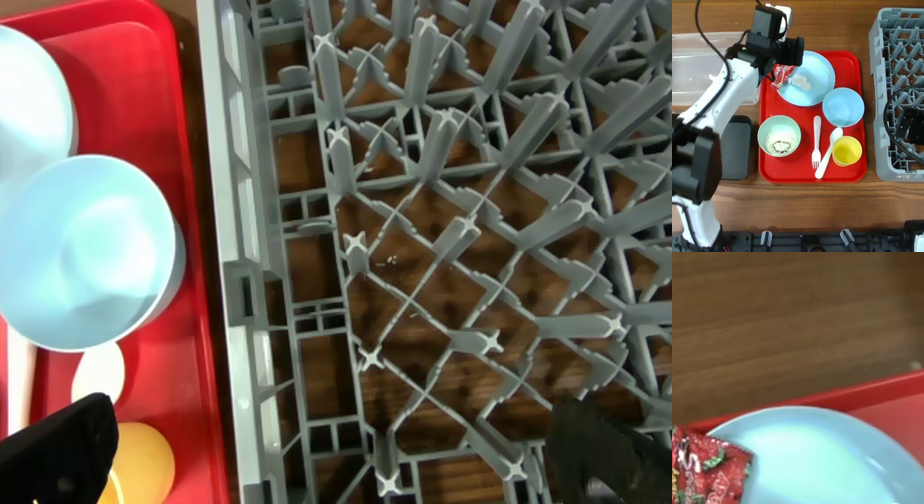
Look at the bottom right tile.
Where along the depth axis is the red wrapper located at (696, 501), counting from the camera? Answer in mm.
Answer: The depth is 188 mm.
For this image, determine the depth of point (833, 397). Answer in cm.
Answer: It's roughly 24.7 cm from the lens.
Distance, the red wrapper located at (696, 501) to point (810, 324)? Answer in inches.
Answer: About 5.8 in, straight-line.
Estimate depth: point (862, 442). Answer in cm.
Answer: I'd estimate 23.5 cm.
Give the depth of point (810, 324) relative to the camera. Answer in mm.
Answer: 278 mm, roughly.
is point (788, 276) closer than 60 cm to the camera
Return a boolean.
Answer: True
